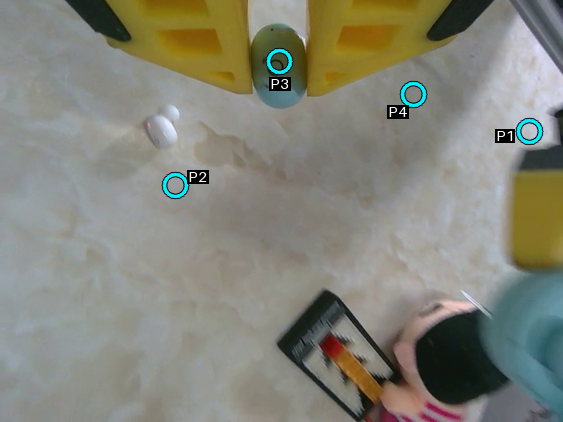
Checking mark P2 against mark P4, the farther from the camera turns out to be mark P4.
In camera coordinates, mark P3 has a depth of 8.5 centimetres.
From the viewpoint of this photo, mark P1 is 42.9 centimetres away.
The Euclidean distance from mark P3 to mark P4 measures 28.2 centimetres.
